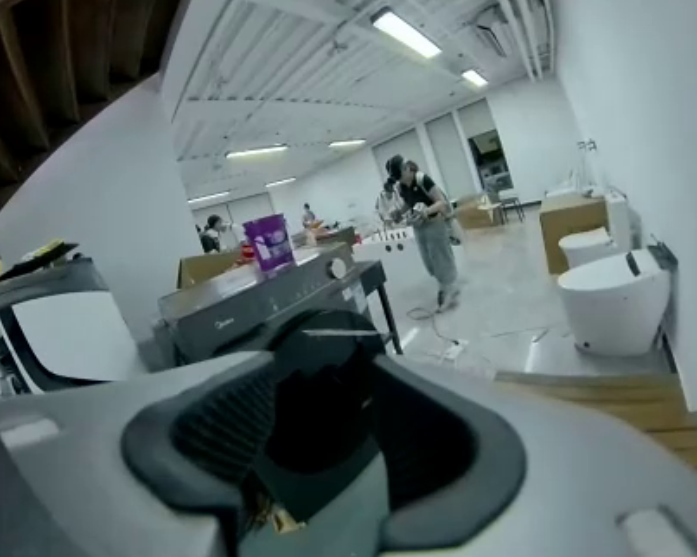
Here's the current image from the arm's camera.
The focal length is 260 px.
### Hey, which is nearer the camera, the washing machine at (274,296) or point (526,288)?
The washing machine at (274,296)

### What's the camera depth reading for point (421,25) in meters? No need to be exact.
1.8 m

### Tell me which of point (215,82) and point (156,76) is more distant from the lens.
Point (215,82)

### Estimate how far the washing machine at (274,296) lies from point (225,83) in the physical scene. (Unit: meters) No need to be exact.
2.7 m

### Is distance camera to point (225,83) smaller than 4 m?
Yes

### Where along the depth axis is point (132,187), counting from the camera in meters? No need to be exact.
1.4 m

### camera to point (464,47) distance pls
(Unit: meters) No need to be exact.
2.3 m

### Determine the distance from point (526,288) to point (421,25). (Unit: meters) No need to be exact.
2.8 m

